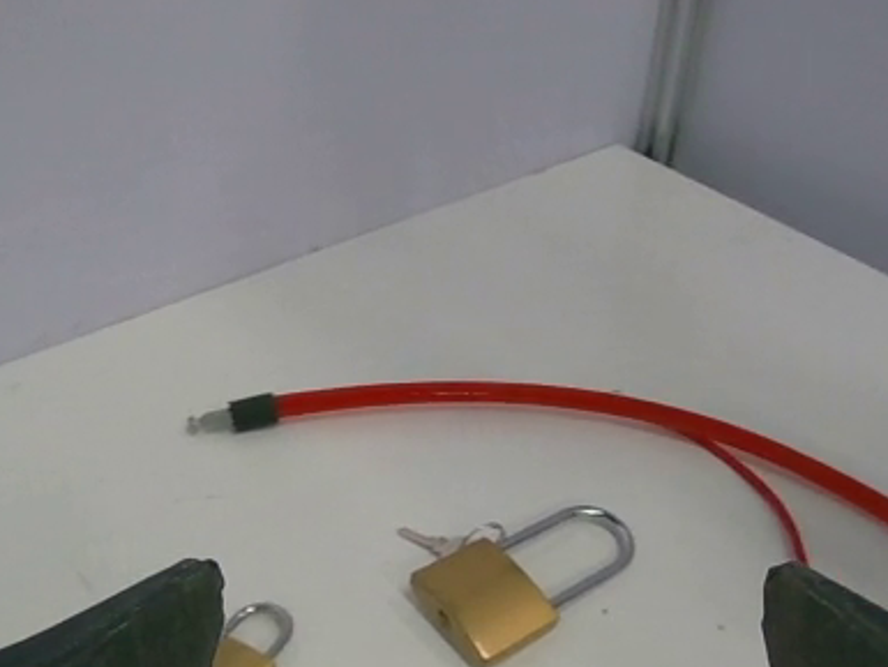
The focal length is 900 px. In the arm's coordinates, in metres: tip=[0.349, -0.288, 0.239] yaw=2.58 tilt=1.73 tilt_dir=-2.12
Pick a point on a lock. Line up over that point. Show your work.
Lock: pixel (483, 601)
Going straight down, the gripper lands: below the picture
Gap right in the picture ~ 0.008 m
Gap up in the picture ~ 0.172 m
Picture right, in the arm's axes = (cos(yaw), sin(yaw)) = (cos(2.58), sin(2.58)) = (-0.846, 0.533)
Picture up, in the arm's axes = (-sin(yaw), cos(yaw)) = (-0.533, -0.846)
Move = gap right * picture right + gap up * picture up = 0.008 * (-0.846, 0.533) + 0.172 * (-0.533, -0.846) = (-0.098, -0.141) m
New position = tip + move = (0.349, -0.288) + (-0.098, -0.141) = (0.251, -0.429) m
Length of the move = sqrt((-0.098)**2 + (-0.141)**2) = 0.172 m
Lined up before moving (within 0.02 m)? 0.172 >= 0.02, so no
